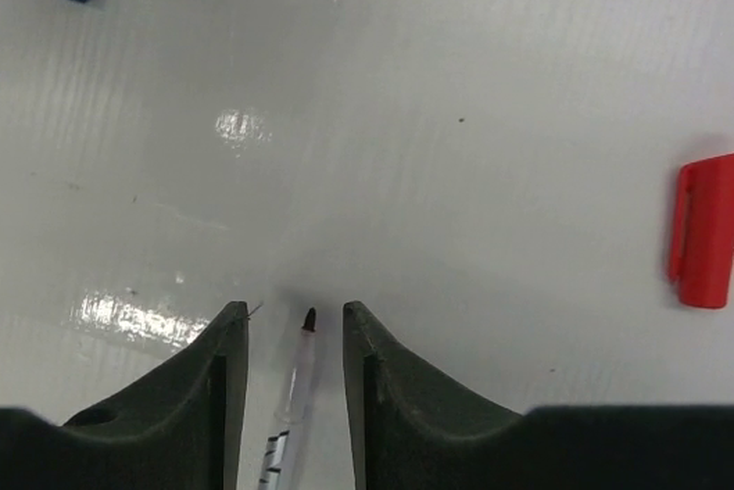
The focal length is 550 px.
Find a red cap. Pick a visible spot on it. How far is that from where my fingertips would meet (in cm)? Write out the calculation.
Where the fingertips would meet: at (294, 313), depth ~ 15.0 cm
Red cap: at (701, 251), depth ~ 14.3 cm
Ahead = object depth - fingertip depth = 14.3 - 15.0 = -0.7 cm
Right of the fingertips ~ 10.8 cm
Down from the fingertips ~ -1.7 cm
Straight-line distance = sqrt(ahead**2 + right**2 + down**2) = sqrt((-0.7)**2 + 10.8**2 + (-1.7)**2) = 11.0 cm
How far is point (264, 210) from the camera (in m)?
0.165
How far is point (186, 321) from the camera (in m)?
0.174
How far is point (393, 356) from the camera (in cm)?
10.1
